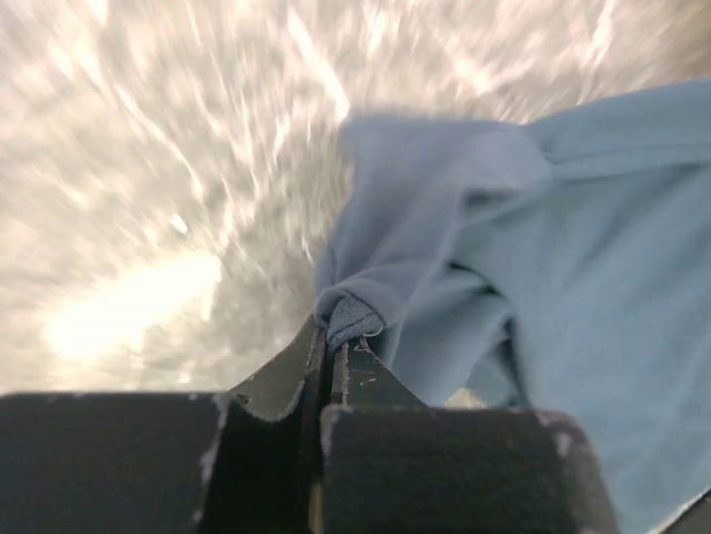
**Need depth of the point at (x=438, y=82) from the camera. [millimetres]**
Approx. 350 mm.

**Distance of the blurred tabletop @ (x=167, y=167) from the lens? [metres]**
Approx. 0.291 m.

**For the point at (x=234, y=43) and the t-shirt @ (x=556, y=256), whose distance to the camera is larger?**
The point at (x=234, y=43).

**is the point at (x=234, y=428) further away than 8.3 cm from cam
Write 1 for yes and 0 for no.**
0

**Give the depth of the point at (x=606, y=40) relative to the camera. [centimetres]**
Approx. 39.9 cm.

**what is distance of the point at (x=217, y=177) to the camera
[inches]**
Approx. 11.8 in.

